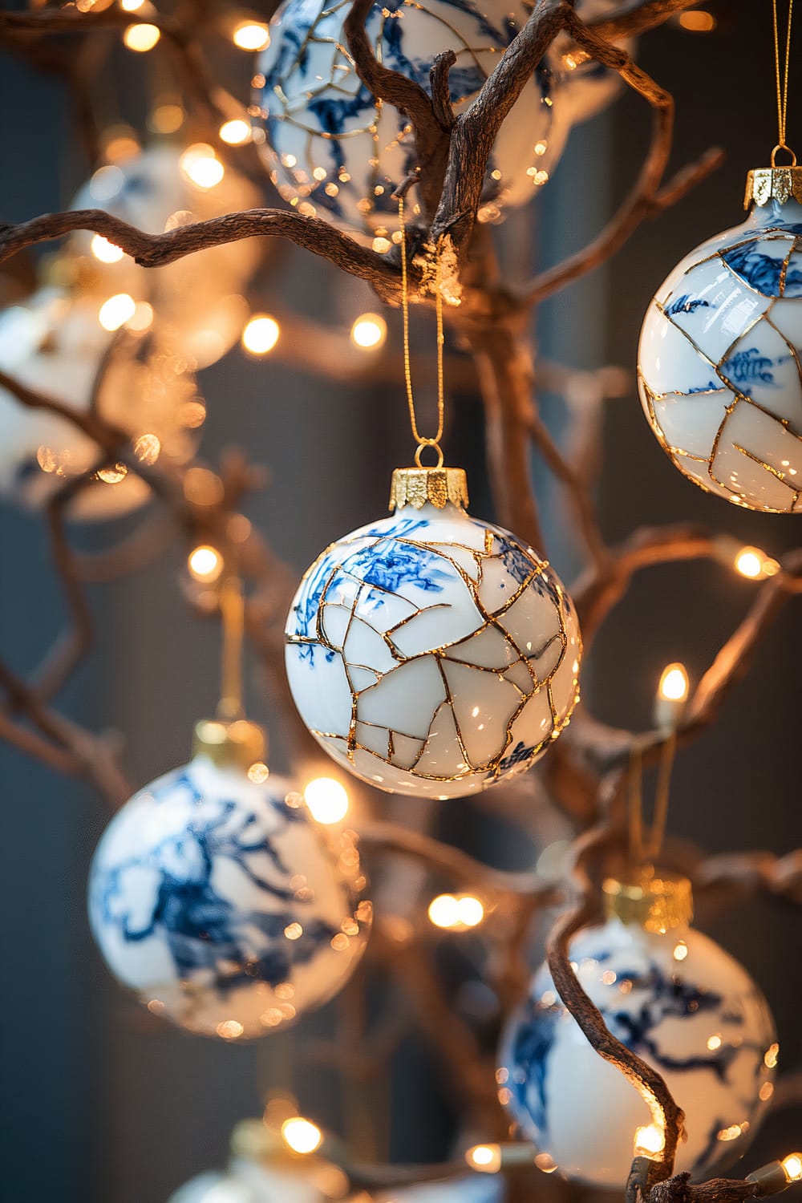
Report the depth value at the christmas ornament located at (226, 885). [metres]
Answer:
Around 0.498 metres.
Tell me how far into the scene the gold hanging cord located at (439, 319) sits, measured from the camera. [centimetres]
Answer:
Around 43.9 centimetres.
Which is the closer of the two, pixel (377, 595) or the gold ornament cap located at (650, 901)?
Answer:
Pixel (377, 595).
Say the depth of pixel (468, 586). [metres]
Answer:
Around 0.416 metres.
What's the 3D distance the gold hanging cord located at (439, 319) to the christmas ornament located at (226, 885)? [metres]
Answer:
Around 0.173 metres.
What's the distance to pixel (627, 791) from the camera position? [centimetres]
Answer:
Around 55.4 centimetres.
